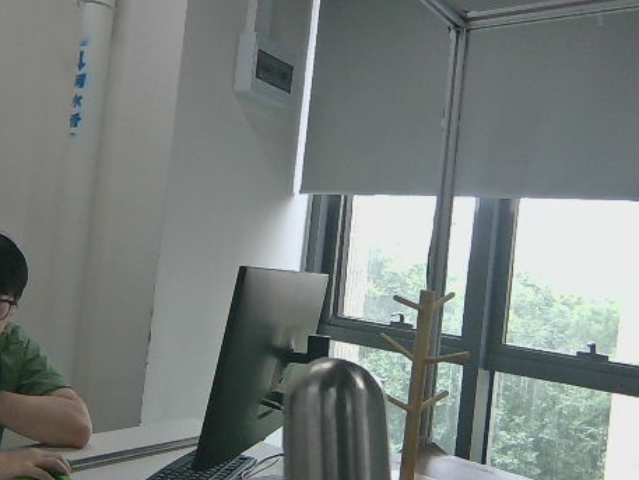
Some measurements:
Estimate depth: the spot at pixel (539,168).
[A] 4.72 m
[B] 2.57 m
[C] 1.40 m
[B] 2.57 m
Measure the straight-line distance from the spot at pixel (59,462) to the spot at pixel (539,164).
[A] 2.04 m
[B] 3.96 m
[A] 2.04 m
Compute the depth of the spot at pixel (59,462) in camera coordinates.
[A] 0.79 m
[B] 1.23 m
[B] 1.23 m
